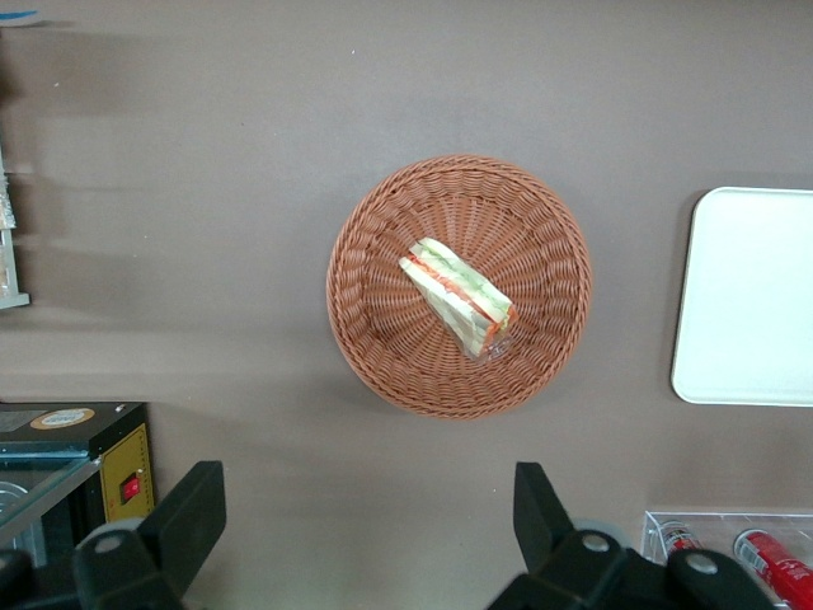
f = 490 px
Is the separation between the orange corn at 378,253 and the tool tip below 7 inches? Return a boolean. I don't see the orange corn anywhere in the frame.
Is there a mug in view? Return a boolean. False
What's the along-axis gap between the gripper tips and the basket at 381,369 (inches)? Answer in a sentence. Ignoring sideways offset, the basket at 381,369 is ahead of the fingertips along the approach axis by 15.8 inches.
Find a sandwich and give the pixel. 457,299
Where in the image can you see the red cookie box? No red cookie box in view, so I can't say.
